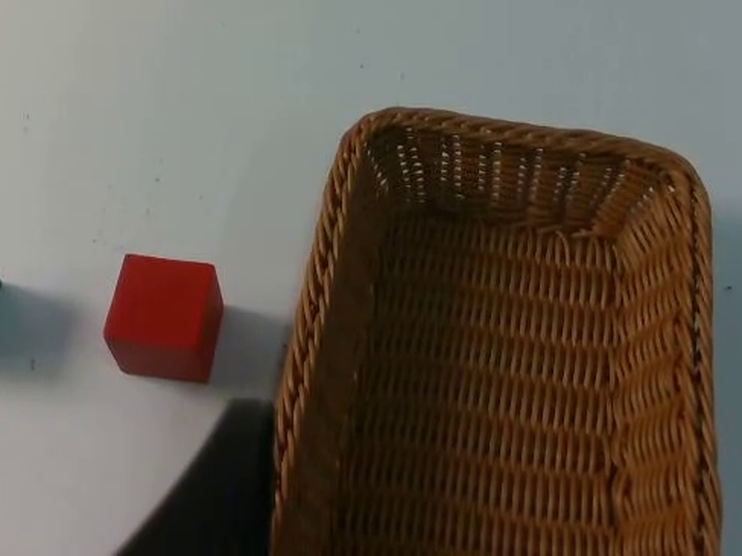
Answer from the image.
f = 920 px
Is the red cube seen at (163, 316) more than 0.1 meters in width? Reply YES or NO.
NO
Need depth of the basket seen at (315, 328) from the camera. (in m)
about 0.457 meters
